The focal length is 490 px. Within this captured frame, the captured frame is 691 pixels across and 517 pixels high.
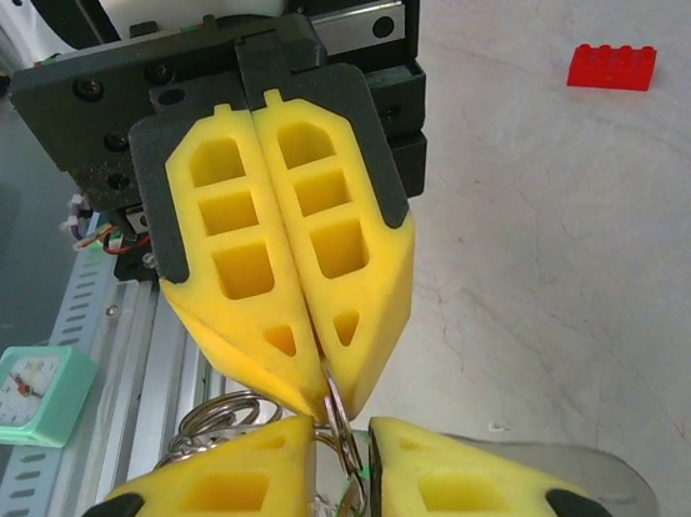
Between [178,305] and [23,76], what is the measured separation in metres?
0.071

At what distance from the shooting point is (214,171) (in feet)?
0.348

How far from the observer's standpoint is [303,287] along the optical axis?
9.4 cm

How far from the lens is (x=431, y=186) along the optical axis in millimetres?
398

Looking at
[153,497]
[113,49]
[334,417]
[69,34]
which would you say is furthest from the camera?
[69,34]

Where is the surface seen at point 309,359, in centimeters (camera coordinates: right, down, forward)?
(-0.7, 1.8, 8.9)

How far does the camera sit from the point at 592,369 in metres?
0.284

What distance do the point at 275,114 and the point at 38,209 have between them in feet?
1.587

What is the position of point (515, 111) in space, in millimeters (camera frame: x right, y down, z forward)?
(149, -129, 433)

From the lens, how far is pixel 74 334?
37.8 cm

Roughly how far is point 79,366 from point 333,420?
30.5 centimetres

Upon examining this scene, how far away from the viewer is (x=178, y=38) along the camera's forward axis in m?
0.118

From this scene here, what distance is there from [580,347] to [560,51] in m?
0.316

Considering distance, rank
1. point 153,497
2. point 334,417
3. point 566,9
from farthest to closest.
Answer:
point 566,9 → point 334,417 → point 153,497

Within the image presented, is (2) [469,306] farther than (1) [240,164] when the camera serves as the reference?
Yes

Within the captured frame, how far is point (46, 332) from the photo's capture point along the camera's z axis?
0.385 meters

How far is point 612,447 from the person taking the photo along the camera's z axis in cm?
25.7

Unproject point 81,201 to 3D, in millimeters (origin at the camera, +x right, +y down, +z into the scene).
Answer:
(-258, -56, 471)

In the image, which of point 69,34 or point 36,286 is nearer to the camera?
point 69,34

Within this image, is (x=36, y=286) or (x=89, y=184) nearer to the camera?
(x=89, y=184)

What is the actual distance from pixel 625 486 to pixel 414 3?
0.247m

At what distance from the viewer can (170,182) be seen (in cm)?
9.9

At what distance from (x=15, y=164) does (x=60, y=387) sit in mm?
354
